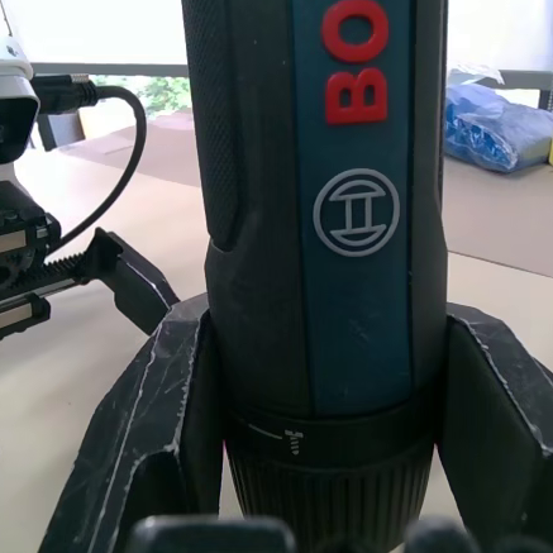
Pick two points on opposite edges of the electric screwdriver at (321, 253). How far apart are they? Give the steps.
Actual size ≈ 3.4 cm
Opposite edges: (208, 253), (446, 253)
Size in pixels = 446 − 208 = 238 px
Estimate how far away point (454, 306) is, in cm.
8.2
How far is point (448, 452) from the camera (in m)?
0.079
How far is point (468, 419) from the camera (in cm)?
7.1
